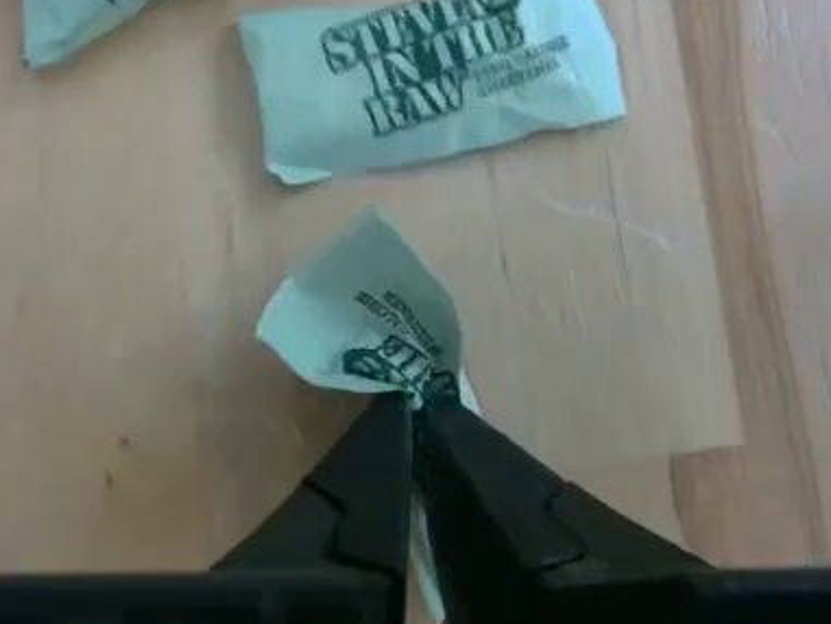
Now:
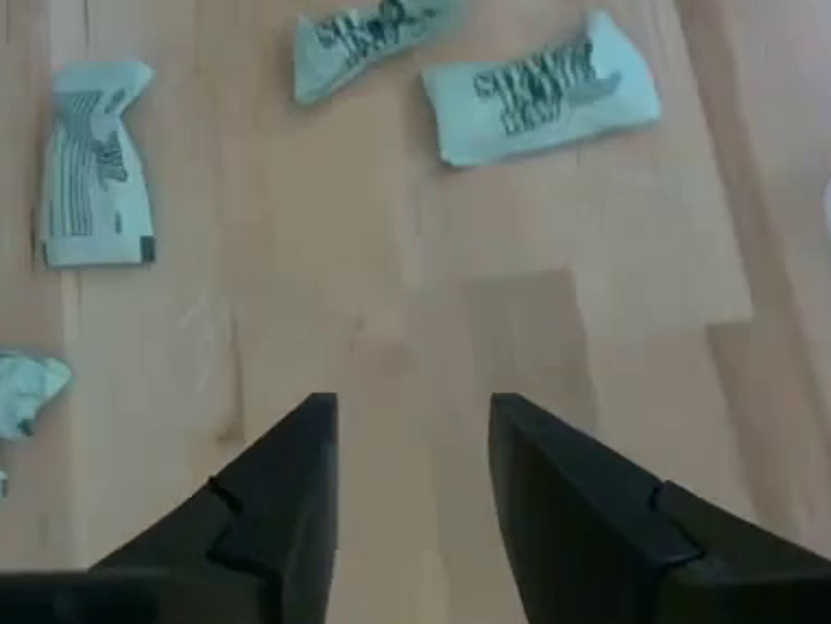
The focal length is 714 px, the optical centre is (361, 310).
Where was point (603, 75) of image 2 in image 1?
[536, 40]
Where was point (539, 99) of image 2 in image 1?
[430, 76]
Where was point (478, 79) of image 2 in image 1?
[330, 37]
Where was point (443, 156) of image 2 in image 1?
[270, 165]
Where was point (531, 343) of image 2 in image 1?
hidden
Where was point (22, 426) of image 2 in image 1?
out of view
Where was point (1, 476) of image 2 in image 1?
out of view
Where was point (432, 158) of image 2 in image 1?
[253, 167]
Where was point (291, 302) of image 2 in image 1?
[10, 405]
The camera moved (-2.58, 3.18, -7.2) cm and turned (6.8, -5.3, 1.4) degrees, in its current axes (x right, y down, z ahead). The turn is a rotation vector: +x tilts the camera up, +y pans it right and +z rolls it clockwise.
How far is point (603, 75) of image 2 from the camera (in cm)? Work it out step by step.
In image 1: (536, 40)
Lens distortion: small
Without the rotation = (536, 40) rotated by (-6.8, 5.3, -1.4) degrees = (594, 123)
Parallax in y = 123 - 75 = 48 px
Pixels from centre = 123 - 310 = -187 px
Depth = (focal length * move down - pixels from centre * move ahead) / parallax = (714 * 3.18 - (-187) * (-7.2)) / 48 = (2270.52 - 1346.4) / 48 = 924.12 / 48 = 19.3 cm
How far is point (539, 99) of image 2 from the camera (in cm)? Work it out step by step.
In image 1: (430, 76)
Lens distortion: small
Without the rotation = (430, 76) rotated by (-6.8, 5.3, -1.4) degrees = (490, 162)
Parallax in y = 162 - 99 = 63 px
Pixels from centre = 162 - 310 = -148 px
Depth = (focal length * move down - pixels from centre * move ahead) / parallax = (714 * 3.18 - (-148) * (-7.2)) / 63 = (2270.52 - 1065.6) / 63 = 1204.92 / 63 = 19.1 cm
